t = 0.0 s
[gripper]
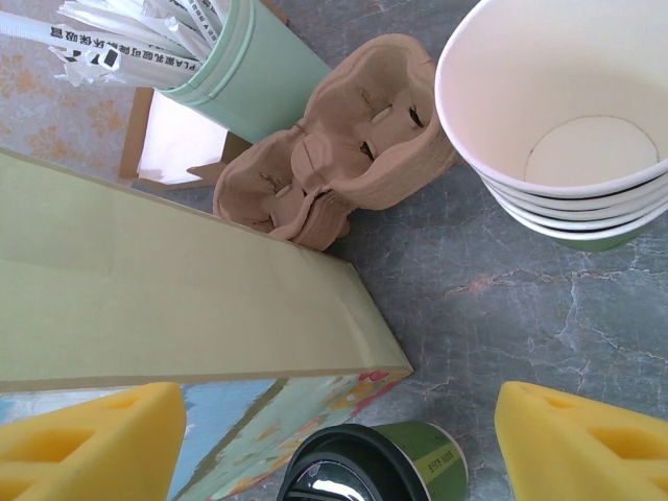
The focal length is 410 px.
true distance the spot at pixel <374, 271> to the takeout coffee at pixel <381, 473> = 18.2 centimetres
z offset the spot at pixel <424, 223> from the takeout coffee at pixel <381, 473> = 14.2 centimetres
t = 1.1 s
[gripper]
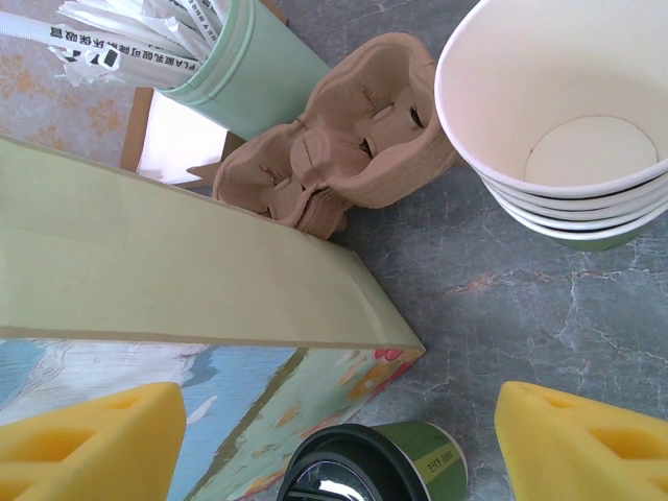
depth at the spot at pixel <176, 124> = 51.1 centimetres
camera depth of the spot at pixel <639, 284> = 24.8 centimetres
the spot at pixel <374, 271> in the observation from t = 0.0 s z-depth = 35.4 centimetres
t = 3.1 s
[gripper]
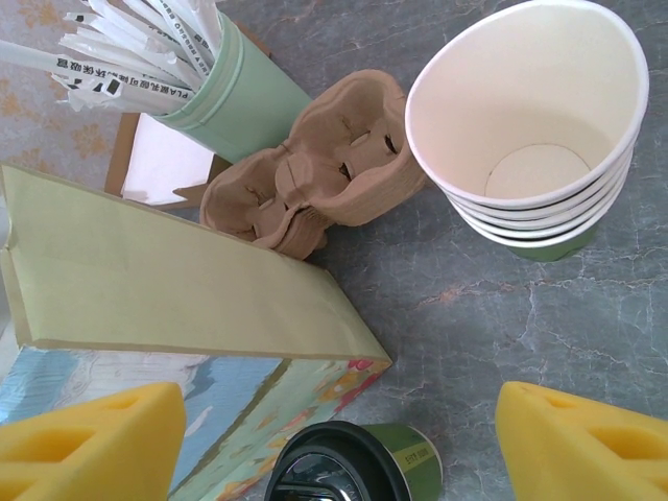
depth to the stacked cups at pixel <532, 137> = 24.5 centimetres
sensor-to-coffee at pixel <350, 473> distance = 20.9 centimetres
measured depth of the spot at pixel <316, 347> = 26.2 centimetres
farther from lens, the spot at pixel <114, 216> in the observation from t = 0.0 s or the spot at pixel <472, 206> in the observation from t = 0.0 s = the spot at pixel <472, 206> in the observation from t = 0.0 s
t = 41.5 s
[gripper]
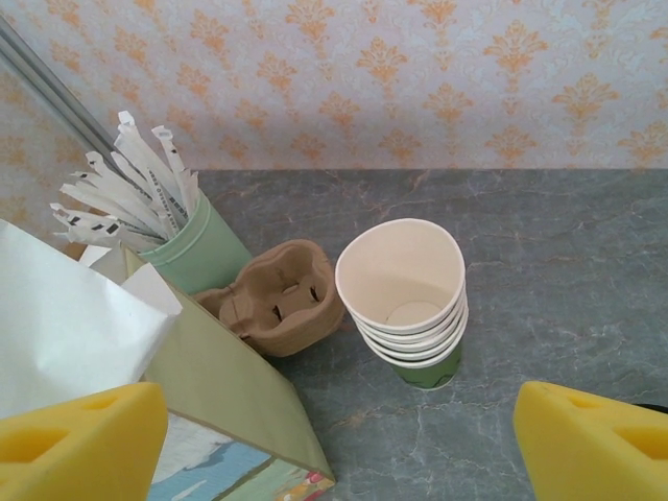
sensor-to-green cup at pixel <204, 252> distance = 43.1 centimetres
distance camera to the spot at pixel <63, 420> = 7.2 centimetres
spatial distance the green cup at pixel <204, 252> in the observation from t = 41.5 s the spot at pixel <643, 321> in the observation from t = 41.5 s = 43.4 centimetres
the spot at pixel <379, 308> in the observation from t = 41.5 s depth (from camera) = 35.7 centimetres
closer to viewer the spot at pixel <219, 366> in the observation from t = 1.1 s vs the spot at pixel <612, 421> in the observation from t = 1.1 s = the spot at pixel <612, 421> in the observation from t = 1.1 s
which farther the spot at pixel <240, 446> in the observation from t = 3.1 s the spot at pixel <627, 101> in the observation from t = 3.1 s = the spot at pixel <240, 446> in the observation from t = 3.1 s
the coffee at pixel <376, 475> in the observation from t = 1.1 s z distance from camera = 19.2 centimetres
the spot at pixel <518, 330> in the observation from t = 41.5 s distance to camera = 40.5 centimetres
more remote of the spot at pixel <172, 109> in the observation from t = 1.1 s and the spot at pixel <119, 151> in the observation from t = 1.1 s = the spot at pixel <119, 151> in the observation from t = 1.1 s
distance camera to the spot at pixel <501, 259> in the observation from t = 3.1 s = 31.6 centimetres
